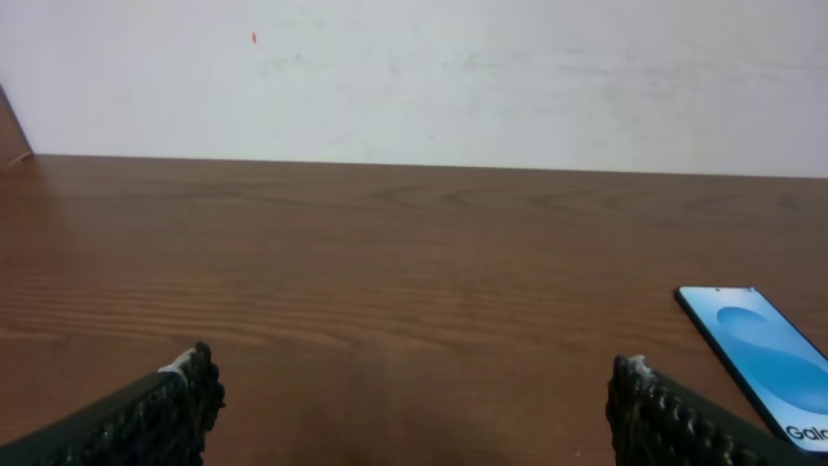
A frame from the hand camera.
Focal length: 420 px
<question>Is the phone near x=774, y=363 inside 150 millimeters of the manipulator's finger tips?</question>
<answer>no</answer>
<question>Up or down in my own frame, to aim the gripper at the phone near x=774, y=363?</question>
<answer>down</answer>
